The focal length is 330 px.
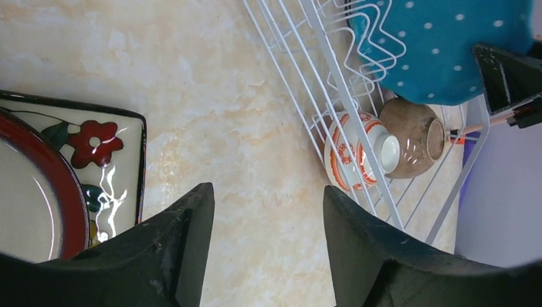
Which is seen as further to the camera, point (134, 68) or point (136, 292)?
point (134, 68)

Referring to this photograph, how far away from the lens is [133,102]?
29.6cm

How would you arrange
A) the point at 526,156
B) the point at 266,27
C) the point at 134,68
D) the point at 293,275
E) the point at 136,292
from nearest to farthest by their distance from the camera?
1. the point at 136,292
2. the point at 134,68
3. the point at 266,27
4. the point at 293,275
5. the point at 526,156

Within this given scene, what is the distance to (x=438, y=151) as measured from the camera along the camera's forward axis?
505mm

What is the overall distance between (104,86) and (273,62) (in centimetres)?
19.4

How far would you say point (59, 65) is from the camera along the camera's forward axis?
0.256m

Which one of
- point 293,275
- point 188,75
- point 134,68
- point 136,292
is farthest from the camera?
point 293,275

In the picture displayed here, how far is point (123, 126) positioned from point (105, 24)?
88 millimetres

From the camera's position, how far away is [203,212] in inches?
4.94

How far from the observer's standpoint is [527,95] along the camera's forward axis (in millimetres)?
327

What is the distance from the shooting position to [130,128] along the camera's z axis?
0.908 feet

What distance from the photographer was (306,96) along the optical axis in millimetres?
438

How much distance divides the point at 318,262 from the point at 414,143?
21.8cm

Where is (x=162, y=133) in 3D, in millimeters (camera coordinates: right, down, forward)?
(-103, -20, 315)

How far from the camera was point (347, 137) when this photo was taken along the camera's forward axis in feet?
1.305

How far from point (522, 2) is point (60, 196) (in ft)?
1.510

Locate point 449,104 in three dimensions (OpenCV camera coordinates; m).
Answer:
(0.236, -0.065, 0.441)

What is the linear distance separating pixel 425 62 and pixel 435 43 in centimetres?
2.6

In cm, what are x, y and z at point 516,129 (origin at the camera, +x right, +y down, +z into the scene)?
(57.1, -5.5, 77.5)

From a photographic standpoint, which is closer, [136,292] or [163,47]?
[136,292]

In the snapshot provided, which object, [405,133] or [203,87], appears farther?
[405,133]

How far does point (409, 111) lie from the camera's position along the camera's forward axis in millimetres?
483
